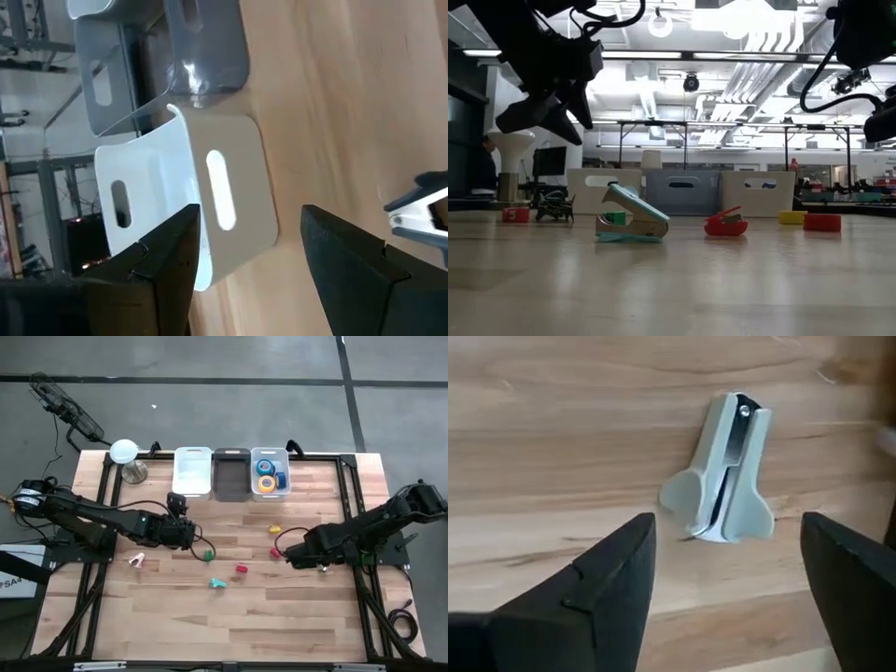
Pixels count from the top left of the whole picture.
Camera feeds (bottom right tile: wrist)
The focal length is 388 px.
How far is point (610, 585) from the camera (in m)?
0.067
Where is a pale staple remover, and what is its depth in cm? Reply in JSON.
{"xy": [720, 473], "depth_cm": 15.9}
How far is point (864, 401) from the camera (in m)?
0.189
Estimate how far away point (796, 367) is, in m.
0.172
